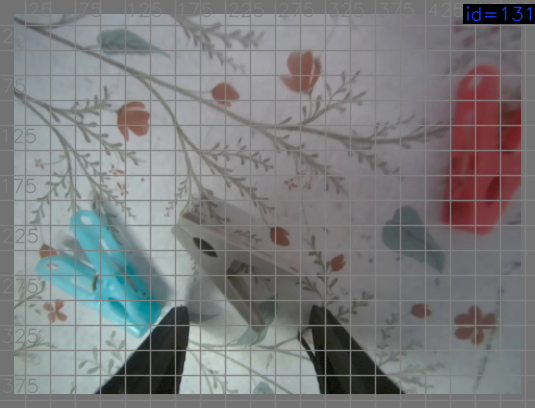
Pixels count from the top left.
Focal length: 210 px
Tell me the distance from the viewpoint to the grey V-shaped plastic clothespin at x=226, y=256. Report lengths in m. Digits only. 0.084
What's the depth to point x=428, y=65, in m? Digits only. 0.091
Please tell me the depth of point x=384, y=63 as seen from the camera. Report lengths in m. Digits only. 0.090
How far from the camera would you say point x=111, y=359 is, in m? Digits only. 0.102
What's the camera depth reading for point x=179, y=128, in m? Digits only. 0.090
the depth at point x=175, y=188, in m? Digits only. 0.093
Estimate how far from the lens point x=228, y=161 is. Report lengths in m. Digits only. 0.092
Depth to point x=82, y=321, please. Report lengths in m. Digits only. 0.099
